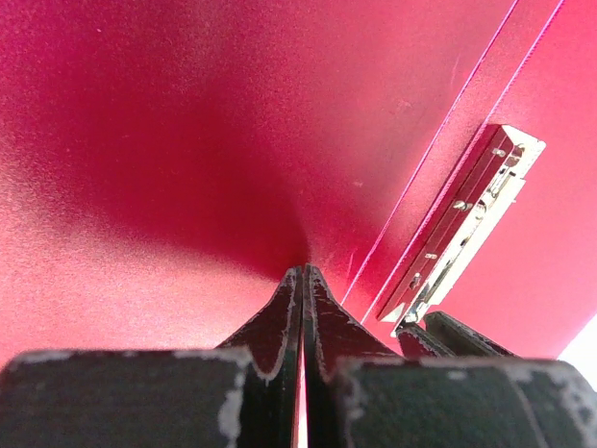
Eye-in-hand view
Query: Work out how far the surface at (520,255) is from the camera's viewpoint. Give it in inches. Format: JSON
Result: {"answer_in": 8.2}
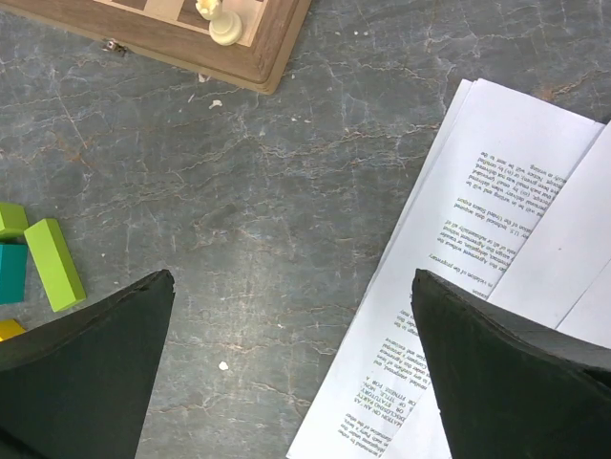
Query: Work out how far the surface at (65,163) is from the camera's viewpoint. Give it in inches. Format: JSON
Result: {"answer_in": 13.7}
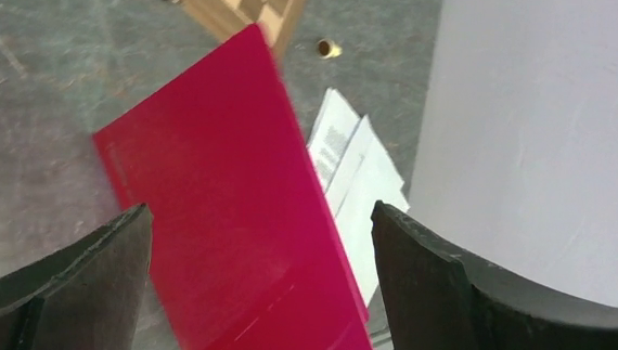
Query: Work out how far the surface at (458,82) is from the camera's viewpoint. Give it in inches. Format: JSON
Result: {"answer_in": 35.4}
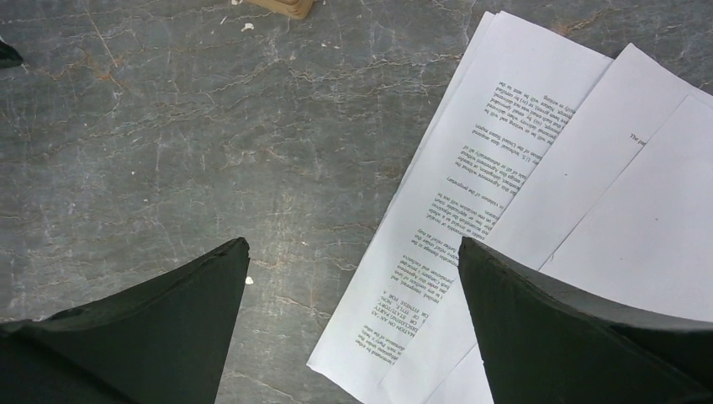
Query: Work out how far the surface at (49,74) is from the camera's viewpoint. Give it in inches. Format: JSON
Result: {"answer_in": 12.5}
